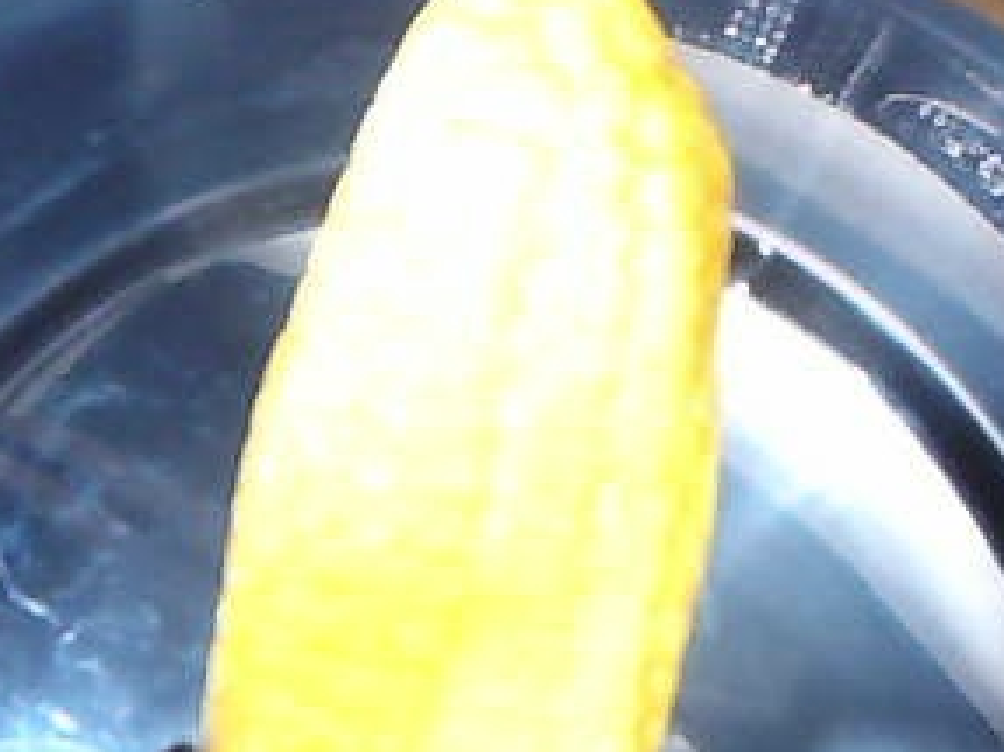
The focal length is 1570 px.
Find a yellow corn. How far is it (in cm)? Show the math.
Position in the image: (481, 463)
Opposite edges: (222, 615), (672, 680)
Span in the image = √((672 − 222)² + (680 − 615)²) = 455 px
Real span ≈ 3.3 cm
Depth = focal length × real span ÷ span in the image = 1570 × 3.3 ÷ 455 = 11.4 cm
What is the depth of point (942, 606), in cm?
18.6
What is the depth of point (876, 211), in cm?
16.6
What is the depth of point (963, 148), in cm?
15.6
